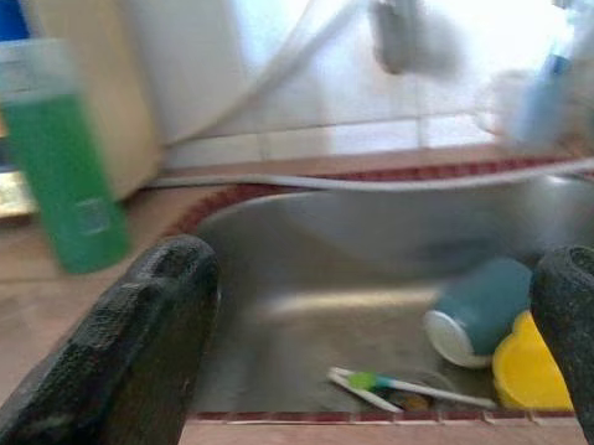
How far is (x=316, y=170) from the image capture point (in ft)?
1.861

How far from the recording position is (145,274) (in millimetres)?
84

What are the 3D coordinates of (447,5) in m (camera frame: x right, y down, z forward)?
(0.159, -0.231, 0.518)

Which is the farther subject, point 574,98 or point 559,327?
point 574,98

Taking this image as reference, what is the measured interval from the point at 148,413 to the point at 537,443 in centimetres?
18.3

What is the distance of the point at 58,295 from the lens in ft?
1.258

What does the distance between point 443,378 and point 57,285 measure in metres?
0.344

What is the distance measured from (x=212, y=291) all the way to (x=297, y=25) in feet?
1.670

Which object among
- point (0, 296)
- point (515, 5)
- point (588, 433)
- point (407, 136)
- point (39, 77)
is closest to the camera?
point (588, 433)

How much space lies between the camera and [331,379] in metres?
0.486

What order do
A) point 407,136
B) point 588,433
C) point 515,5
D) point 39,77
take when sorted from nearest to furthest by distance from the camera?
point 588,433
point 39,77
point 515,5
point 407,136

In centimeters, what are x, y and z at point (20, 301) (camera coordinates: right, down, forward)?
(-20.6, 6.0, 38.5)

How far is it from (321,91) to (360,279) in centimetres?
22.3

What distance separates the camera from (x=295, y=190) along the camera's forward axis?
1.778 ft

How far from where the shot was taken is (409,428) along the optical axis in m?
0.214

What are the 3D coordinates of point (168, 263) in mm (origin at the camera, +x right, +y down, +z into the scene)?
(-22, 7, 89)

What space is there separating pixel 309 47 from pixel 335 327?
316mm

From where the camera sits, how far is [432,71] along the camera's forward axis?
54.8cm

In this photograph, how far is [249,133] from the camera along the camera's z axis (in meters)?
0.615

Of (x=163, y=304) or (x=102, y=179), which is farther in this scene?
(x=102, y=179)

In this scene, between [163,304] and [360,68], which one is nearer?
[163,304]

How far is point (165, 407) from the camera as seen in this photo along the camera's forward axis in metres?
0.077

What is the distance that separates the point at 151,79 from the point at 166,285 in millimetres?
575
